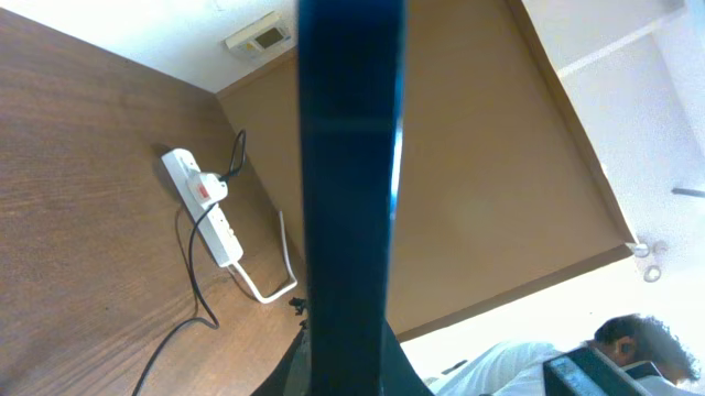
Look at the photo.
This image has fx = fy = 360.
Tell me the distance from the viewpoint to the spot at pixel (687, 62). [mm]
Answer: Depth: 2221mm.
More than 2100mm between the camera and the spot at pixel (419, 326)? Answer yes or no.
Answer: no
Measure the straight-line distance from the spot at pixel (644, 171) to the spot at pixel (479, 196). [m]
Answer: Roughly 2.341m.
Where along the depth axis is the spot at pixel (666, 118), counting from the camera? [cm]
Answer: Depth: 240.1cm.
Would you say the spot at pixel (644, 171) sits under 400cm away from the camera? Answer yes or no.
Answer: yes
